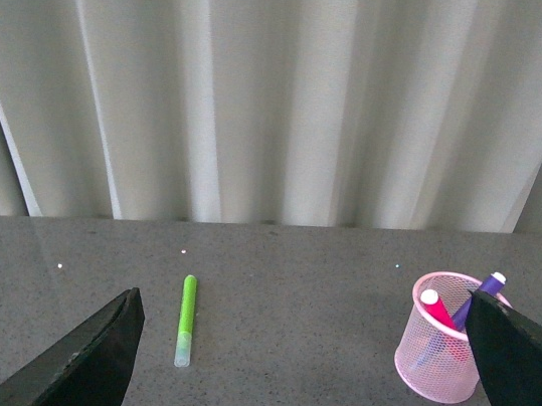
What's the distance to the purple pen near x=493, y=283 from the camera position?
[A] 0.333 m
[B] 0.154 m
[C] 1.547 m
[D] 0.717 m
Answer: A
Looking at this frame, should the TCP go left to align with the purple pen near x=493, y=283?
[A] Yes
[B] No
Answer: B
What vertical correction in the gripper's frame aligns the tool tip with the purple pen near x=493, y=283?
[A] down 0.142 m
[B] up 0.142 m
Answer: A
